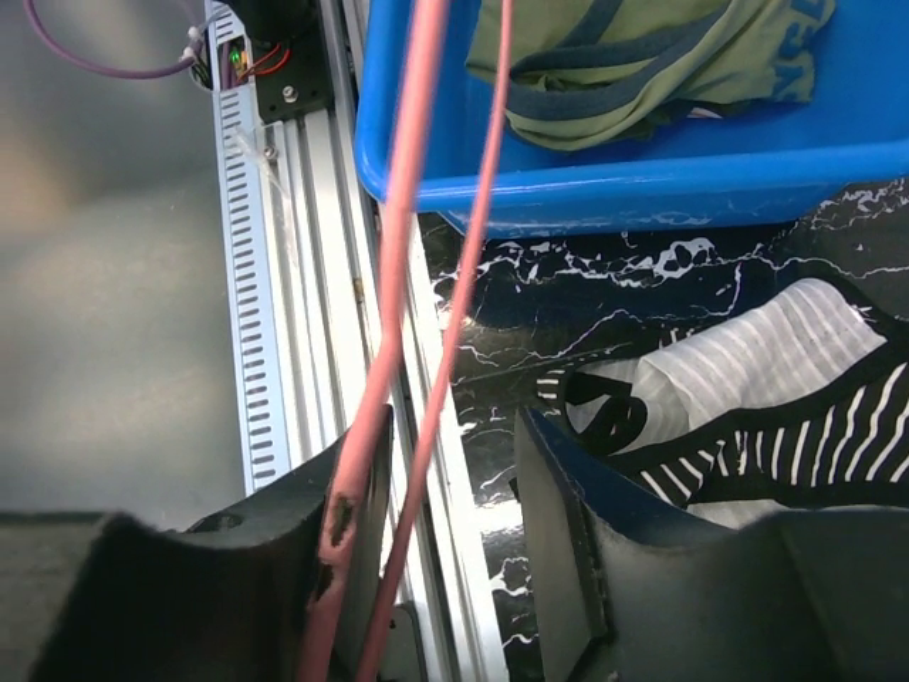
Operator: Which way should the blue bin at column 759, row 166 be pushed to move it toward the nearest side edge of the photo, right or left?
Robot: right
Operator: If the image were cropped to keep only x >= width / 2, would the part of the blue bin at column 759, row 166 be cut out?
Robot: no
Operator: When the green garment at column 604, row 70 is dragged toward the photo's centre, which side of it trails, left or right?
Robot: right
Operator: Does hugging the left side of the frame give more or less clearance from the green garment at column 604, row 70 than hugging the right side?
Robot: more
